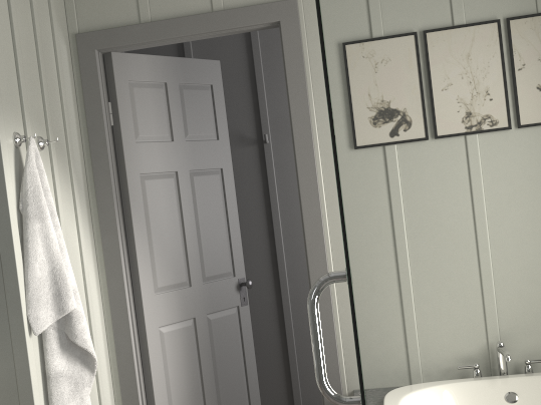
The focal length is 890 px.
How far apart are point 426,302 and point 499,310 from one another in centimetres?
8

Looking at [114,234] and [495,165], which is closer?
[495,165]

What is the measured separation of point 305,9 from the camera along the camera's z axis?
393cm

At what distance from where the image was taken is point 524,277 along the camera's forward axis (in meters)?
1.04

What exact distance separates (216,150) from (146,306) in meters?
0.97

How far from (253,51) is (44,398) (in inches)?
108

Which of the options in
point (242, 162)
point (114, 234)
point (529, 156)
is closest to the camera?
point (529, 156)

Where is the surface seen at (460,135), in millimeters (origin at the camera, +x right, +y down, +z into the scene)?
(216, -76, 1048)

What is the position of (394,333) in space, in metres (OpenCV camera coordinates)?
(0.15, 0.15, 1.06)

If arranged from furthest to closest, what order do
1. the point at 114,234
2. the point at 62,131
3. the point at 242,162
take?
the point at 242,162 > the point at 114,234 > the point at 62,131

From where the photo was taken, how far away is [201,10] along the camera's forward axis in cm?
397

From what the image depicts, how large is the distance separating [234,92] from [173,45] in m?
0.47

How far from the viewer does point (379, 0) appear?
1.05 meters

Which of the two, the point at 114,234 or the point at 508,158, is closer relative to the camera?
the point at 508,158

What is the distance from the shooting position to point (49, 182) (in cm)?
349

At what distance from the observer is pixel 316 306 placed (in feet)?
4.74

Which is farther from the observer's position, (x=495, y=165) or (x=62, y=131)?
(x=62, y=131)

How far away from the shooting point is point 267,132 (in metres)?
5.25

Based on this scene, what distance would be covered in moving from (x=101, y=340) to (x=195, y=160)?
1056 mm

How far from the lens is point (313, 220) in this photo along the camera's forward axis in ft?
12.9

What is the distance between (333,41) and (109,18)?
3.12 metres

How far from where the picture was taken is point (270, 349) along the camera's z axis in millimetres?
5283

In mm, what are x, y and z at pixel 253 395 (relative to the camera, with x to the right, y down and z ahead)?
(-91, 1023, 4669)
